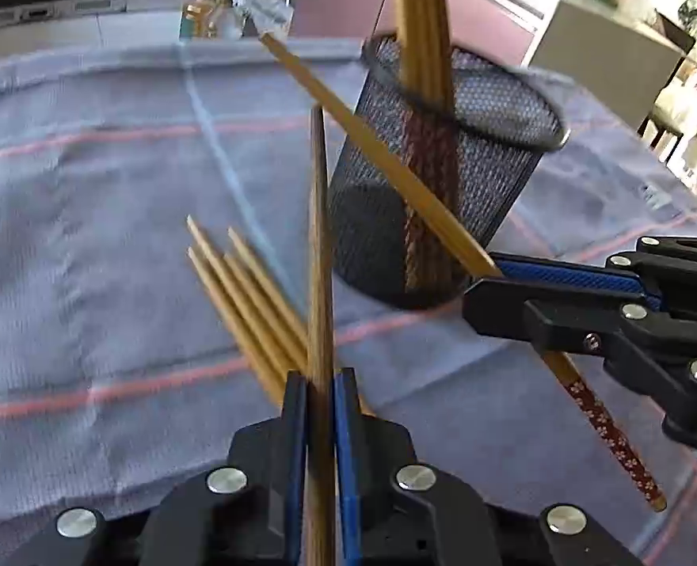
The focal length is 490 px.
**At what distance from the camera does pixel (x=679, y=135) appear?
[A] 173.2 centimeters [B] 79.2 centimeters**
A

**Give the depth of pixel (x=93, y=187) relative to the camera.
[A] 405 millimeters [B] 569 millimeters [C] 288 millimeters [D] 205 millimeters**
D

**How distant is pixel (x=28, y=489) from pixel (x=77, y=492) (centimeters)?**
1.6 centimeters.

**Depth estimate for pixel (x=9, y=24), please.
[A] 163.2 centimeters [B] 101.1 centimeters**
A

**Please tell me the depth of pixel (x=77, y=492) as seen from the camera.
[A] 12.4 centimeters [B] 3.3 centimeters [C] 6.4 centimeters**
A

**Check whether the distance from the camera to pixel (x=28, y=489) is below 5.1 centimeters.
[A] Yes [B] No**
B

